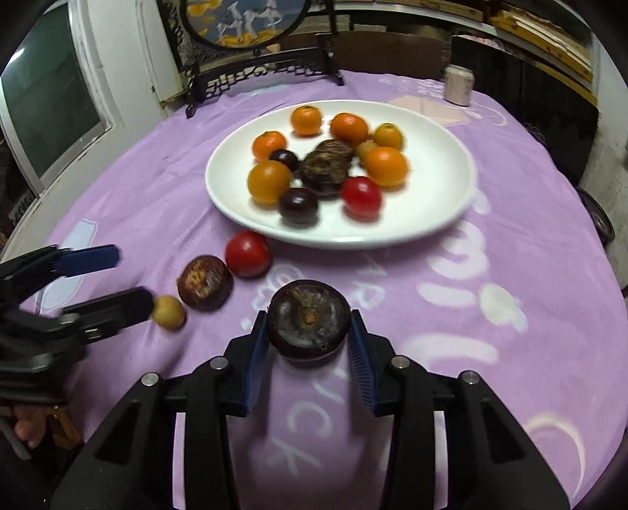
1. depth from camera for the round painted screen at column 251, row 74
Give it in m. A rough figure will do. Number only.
0.47
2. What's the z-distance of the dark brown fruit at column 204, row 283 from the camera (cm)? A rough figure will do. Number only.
14
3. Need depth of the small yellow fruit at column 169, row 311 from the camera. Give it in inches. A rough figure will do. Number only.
5
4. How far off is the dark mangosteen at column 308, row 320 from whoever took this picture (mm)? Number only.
107
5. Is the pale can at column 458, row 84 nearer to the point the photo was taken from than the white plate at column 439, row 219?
no
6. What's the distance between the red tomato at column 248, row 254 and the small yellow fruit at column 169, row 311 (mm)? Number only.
66
